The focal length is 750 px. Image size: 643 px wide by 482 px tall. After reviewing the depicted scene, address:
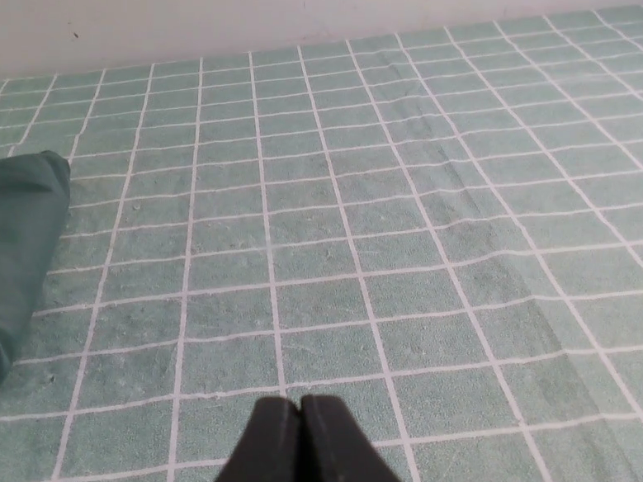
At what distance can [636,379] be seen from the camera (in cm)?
33.3

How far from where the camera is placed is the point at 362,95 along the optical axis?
2.077 ft

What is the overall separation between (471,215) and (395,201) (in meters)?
0.05

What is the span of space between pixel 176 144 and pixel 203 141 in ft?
0.07

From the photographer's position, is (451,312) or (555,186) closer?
(451,312)

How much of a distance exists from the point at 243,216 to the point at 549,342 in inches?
8.04

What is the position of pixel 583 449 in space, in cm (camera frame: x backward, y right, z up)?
(-30.0, 10.2, -8.2)

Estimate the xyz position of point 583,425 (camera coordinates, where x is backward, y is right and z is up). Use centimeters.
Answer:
(-31.1, 10.6, -7.5)

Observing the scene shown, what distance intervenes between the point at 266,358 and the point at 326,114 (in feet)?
0.97

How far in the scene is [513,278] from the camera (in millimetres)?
400

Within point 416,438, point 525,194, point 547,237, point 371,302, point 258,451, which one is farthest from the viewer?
point 525,194

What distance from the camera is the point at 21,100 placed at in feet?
2.21

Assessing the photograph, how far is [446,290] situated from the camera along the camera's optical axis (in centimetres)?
39.4

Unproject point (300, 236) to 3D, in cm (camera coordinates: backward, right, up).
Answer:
(-44.7, -1.2, 0.3)

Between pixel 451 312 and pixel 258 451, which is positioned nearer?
pixel 258 451

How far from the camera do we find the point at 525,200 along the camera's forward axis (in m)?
0.47

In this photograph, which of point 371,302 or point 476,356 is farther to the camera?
point 371,302

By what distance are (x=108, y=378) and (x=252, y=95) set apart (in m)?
0.36

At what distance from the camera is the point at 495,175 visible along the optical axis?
499 millimetres

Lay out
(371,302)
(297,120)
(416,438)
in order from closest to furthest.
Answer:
(416,438), (371,302), (297,120)

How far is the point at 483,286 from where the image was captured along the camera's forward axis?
1.293 feet

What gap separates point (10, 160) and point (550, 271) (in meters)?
0.33

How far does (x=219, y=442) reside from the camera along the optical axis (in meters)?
0.31
